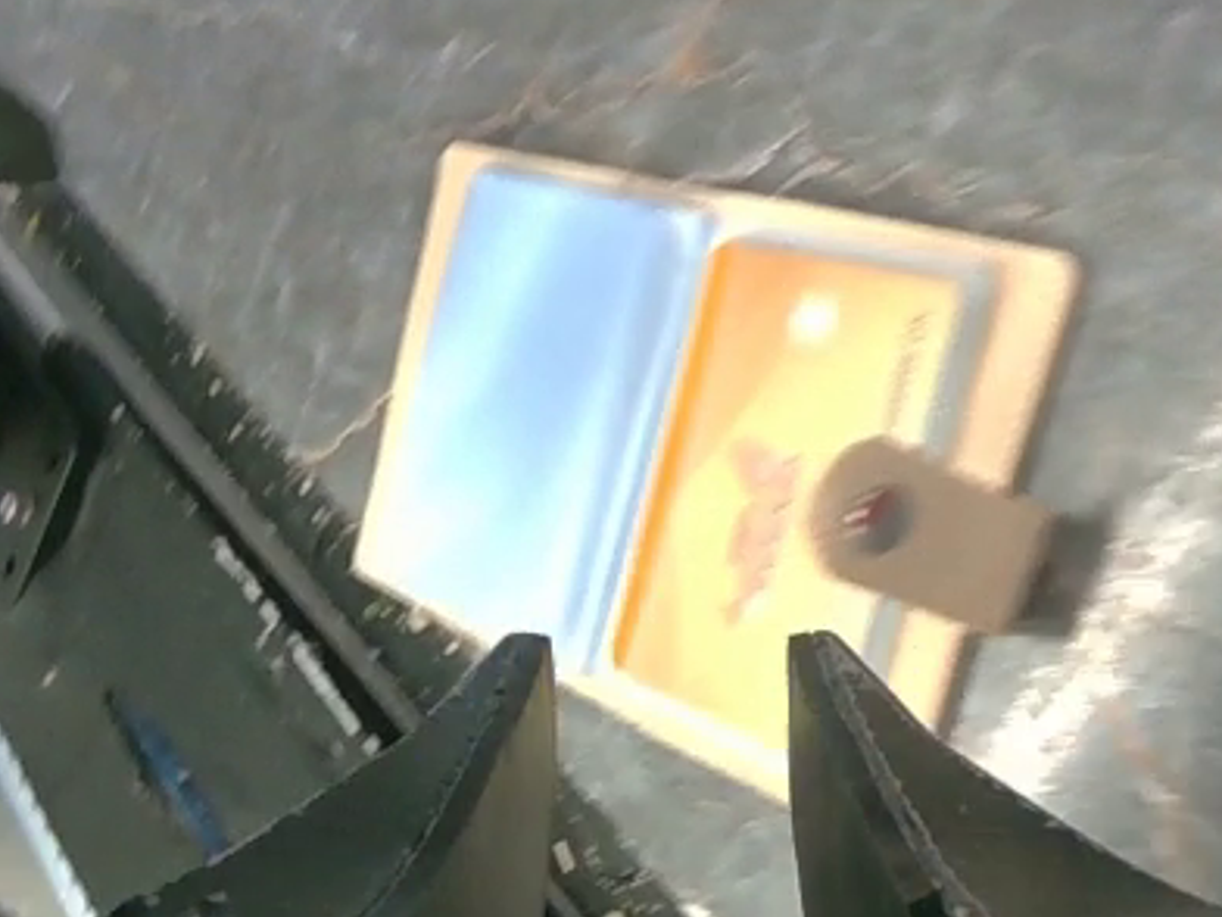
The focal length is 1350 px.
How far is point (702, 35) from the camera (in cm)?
27.5
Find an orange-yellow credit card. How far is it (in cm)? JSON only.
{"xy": [812, 372], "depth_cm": 24.0}
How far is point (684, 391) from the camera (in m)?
0.257
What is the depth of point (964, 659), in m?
0.225
